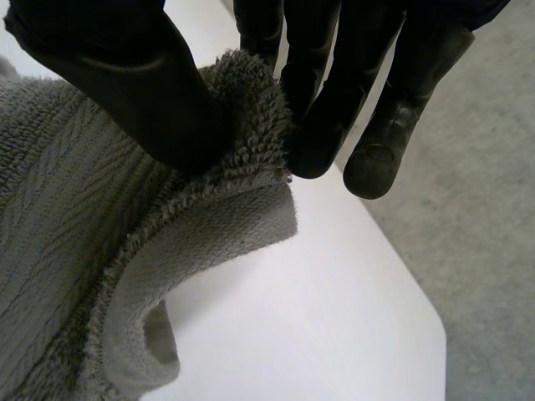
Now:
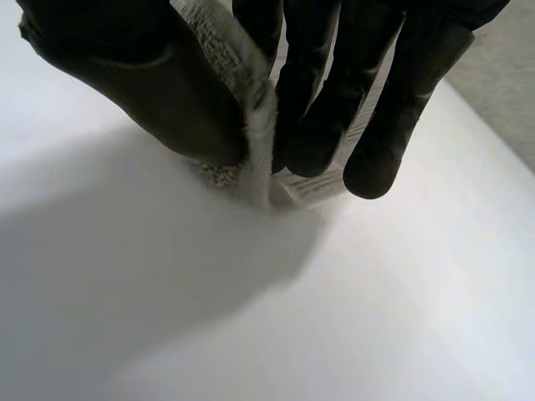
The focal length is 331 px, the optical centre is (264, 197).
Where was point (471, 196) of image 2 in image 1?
[329, 274]
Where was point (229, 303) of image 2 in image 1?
out of view
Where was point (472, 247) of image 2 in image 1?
[321, 323]
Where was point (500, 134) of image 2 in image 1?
[368, 208]
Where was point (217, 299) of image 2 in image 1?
out of view
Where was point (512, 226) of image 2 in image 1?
[360, 298]
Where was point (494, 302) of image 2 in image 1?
[331, 371]
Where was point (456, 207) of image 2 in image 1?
[313, 287]
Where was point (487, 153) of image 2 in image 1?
[354, 228]
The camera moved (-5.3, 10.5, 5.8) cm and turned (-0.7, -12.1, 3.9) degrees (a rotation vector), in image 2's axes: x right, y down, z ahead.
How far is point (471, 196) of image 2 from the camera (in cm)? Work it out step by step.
In image 1: (329, 274)
Lens distortion: small
With the camera's turn undone = (329, 274) rotated by (0.7, 12.1, -3.9) degrees = (411, 268)
Shift in y = 268 - 196 = 72 px
Pixels from centre = 268 - 197 = 71 px
Depth = (focal length * move down - pixels from centre * move ahead) / shift = (331 * 10.5 - 71 * 5.8) / 72 = (3475.5 - 411.8) / 72 = 3063.7 / 72 = 42.6 cm
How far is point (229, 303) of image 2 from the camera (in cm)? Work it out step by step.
In image 1: out of view, so can't triangulate
Depth: about 23.8 cm
